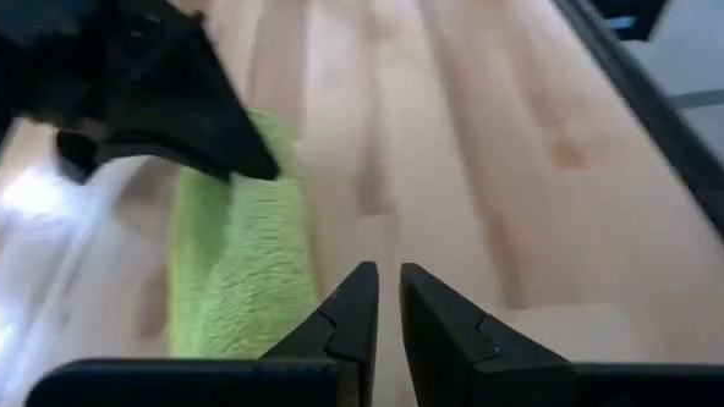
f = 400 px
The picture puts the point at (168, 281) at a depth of 191 mm.
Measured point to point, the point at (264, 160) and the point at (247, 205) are 24 mm apart.
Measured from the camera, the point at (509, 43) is 268 mm away.
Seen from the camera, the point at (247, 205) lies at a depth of 169 mm.
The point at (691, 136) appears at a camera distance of 196 mm.
